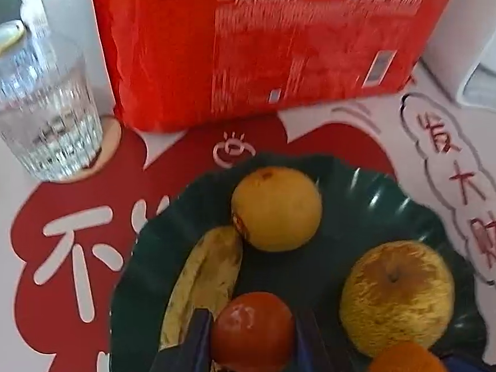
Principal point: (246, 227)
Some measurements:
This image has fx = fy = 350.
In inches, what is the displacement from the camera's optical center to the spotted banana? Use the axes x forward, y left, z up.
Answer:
7.2, 0.9, -1.0
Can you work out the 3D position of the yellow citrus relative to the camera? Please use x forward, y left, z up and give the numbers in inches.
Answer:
7.4, -0.6, 0.5
